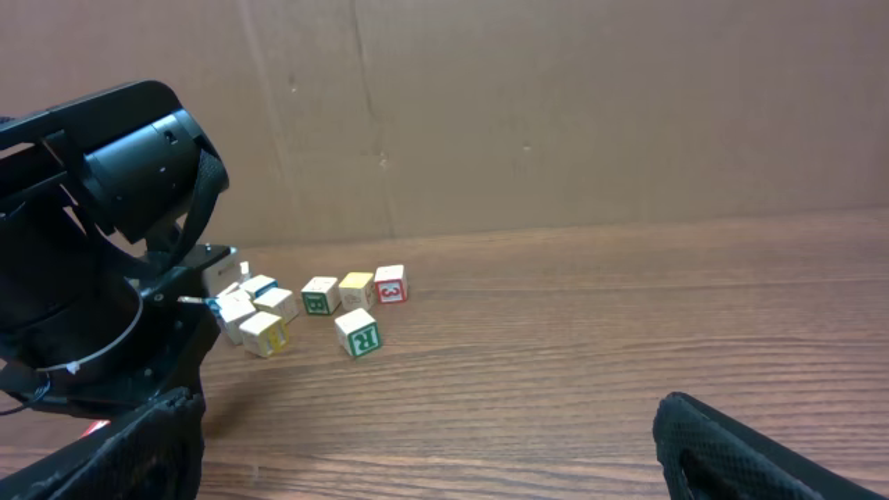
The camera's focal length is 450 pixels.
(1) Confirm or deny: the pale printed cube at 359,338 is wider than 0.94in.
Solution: yes
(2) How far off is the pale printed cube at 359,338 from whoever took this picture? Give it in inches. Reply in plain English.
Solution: The camera is 16.0in from the pale printed cube at 359,338.
